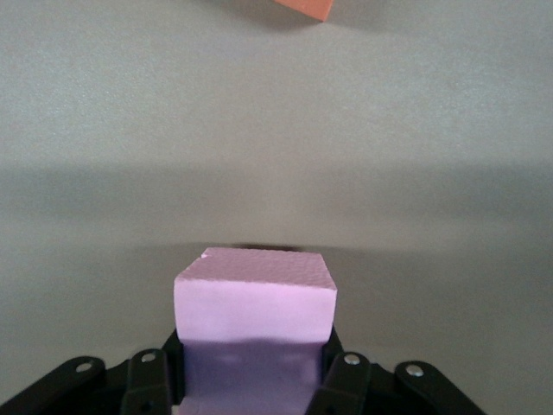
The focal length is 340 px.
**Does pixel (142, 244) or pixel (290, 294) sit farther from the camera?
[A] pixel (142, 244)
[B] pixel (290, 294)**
A

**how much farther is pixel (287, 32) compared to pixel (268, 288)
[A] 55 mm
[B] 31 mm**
A

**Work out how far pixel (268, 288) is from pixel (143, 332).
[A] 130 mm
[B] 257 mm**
A

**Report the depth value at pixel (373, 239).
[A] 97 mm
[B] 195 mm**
B

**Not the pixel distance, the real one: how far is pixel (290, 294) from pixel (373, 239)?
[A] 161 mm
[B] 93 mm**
B

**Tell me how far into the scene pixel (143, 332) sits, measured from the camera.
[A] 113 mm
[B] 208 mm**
B

